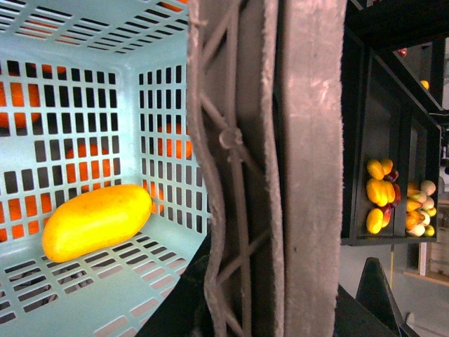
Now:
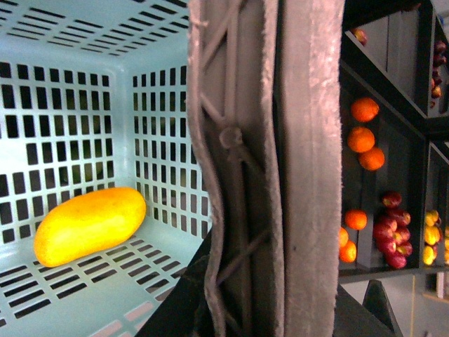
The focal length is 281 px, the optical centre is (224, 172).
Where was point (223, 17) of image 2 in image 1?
moved
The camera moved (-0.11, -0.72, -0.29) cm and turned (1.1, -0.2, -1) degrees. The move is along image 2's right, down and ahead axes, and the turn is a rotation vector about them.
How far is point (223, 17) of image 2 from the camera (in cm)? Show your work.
Same point in image 1: it moved, so can't triangulate
Depth: about 7.0 cm
